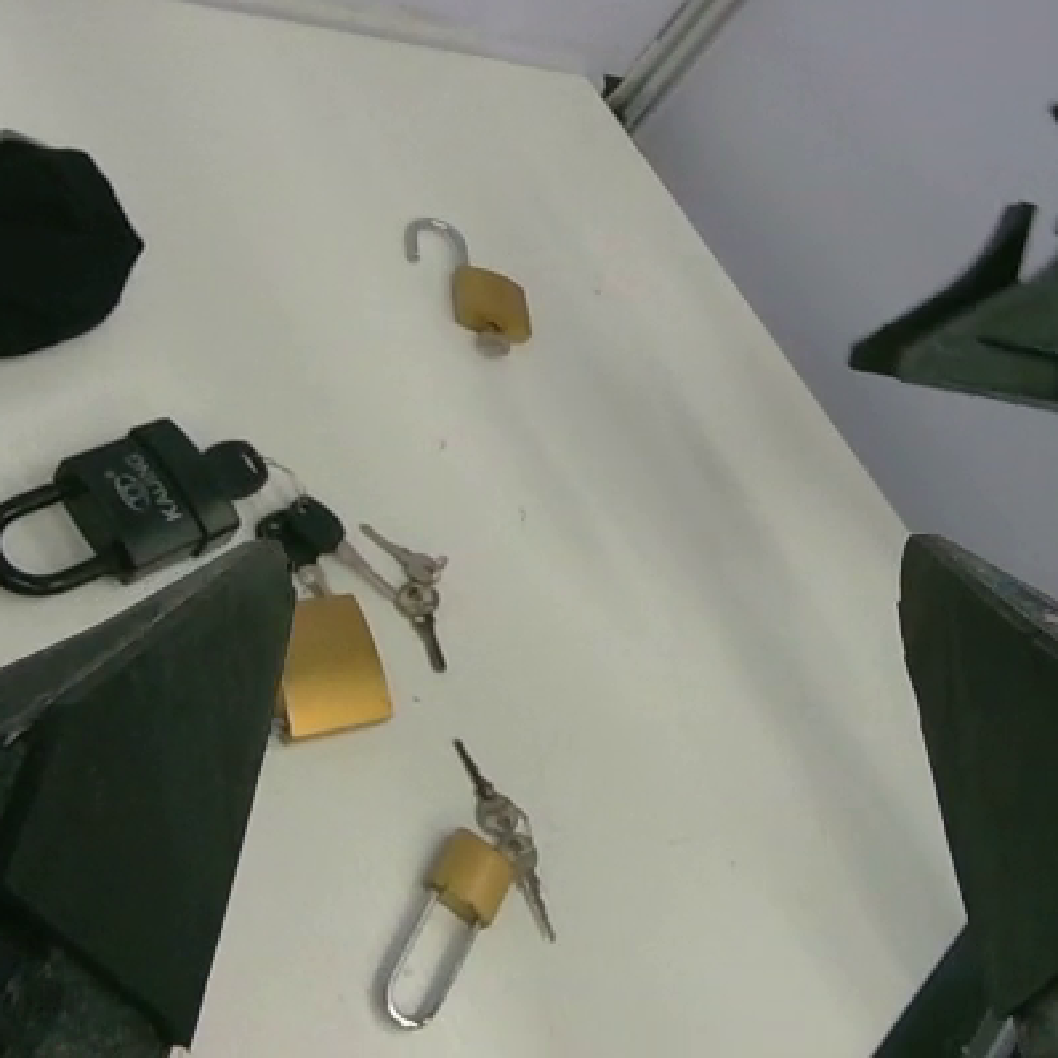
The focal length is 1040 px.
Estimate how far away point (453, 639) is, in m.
0.479
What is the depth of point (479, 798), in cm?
43.7
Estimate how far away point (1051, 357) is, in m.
0.432
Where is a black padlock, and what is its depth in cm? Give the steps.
Location: (152, 498)
Edge pixels: (98, 447), (144, 572)
Apparent size = √((144 - 98)² + (572 - 447)²) = 133 px
Physical size ≈ 5.3 cm
Depth = focal length × physical size / apparent size = 1040 × 5.3 / 133 = 41.4 cm
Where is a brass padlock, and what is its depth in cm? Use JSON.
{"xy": [490, 304], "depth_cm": 62.3}
